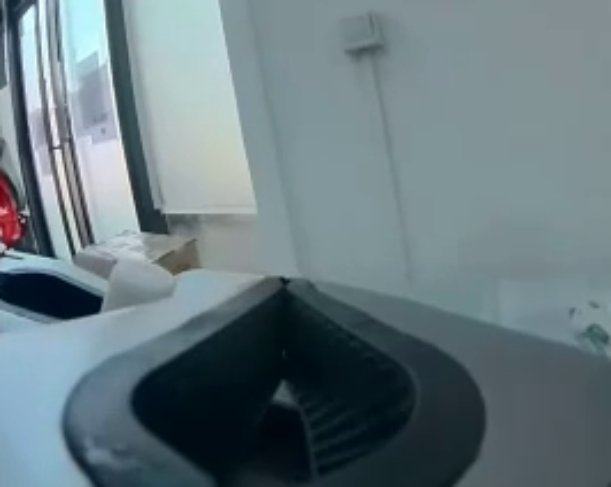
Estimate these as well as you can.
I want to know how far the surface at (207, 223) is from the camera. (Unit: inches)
Roughly 64.3 inches from the viewpoint.
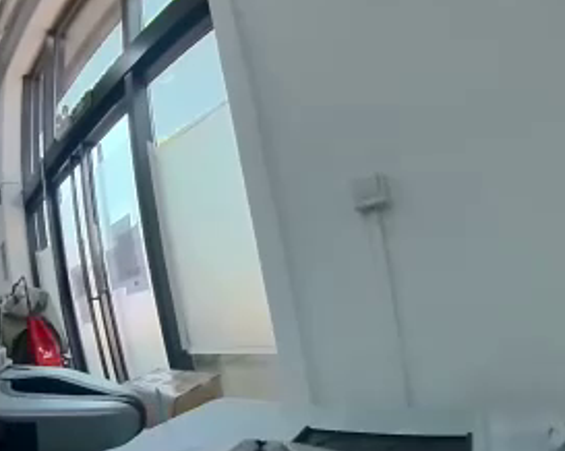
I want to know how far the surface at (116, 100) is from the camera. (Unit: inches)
Roughly 82.1 inches from the viewpoint.
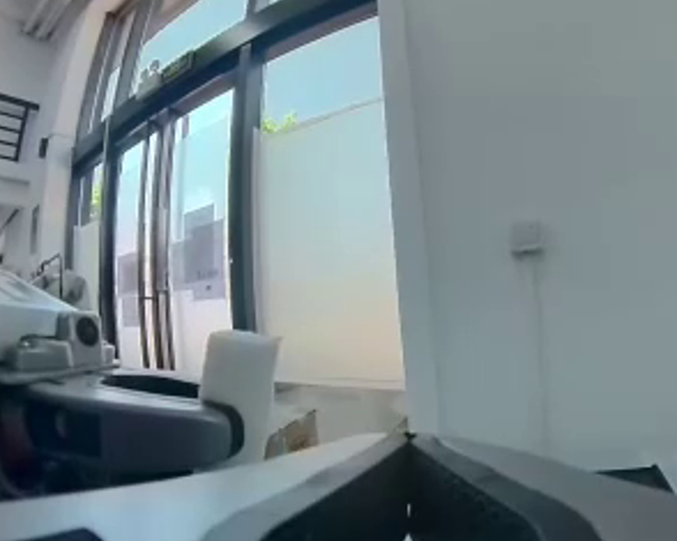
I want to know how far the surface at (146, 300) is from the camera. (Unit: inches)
Roughly 88.1 inches from the viewpoint.
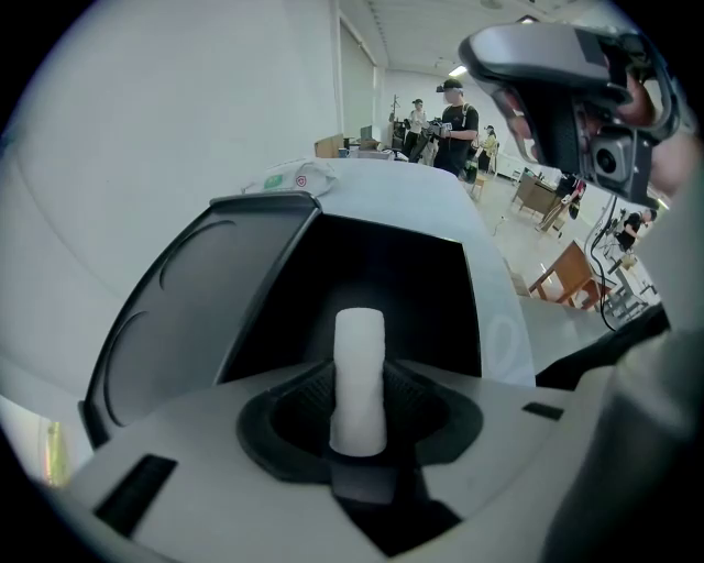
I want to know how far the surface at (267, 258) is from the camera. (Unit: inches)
Roughly 4.1 inches from the viewpoint.
